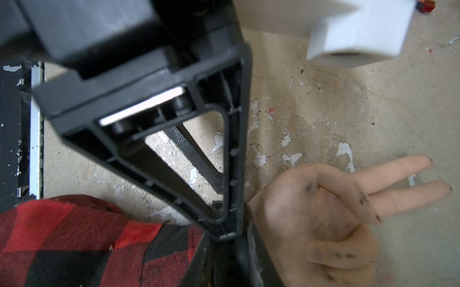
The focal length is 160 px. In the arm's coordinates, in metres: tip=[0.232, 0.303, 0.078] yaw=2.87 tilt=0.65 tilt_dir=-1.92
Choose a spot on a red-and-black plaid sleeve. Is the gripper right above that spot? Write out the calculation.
Red-and-black plaid sleeve: at (71, 241)
Where the gripper would land: (230, 234)
Gap right in the image ≈ -0.100 m
Gap up in the image ≈ -0.007 m
Image right, in the arm's axes = (cos(yaw), sin(yaw)) = (cos(2.87), sin(2.87)) = (-0.963, 0.268)
Image up, in the arm's axes = (-sin(yaw), cos(yaw)) = (-0.268, -0.963)
Move = gap right × image right + gap up × image up = -0.100 × (-0.963, 0.268) + (-0.007) × (-0.268, -0.963) = (0.098, -0.020) m
Target = tip + move = (0.232, 0.303) + (0.098, -0.020) = (0.330, 0.283) m
Distance to move = √(0.098² + (-0.020)²) = 0.100 m
Lined up (within 0.02 m)? 0.100 ≥ 0.02, so no
